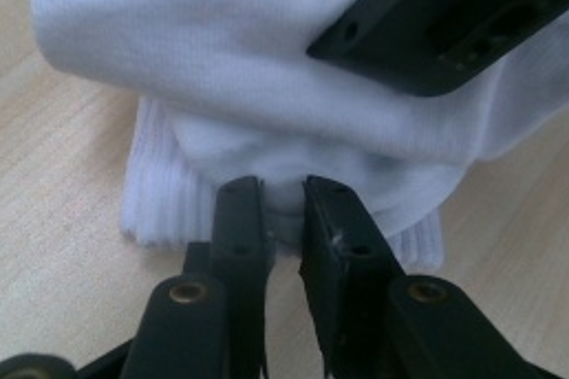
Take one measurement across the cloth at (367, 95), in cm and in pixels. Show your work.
True size ≈ 8.8 cm
Edge pixels: (61, 69), (553, 112)
Size in pixels = √((553 − 61)² + (112 − 69)²) = 494 px
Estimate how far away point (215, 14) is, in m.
0.072
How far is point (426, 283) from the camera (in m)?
0.061
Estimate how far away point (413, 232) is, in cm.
11.6
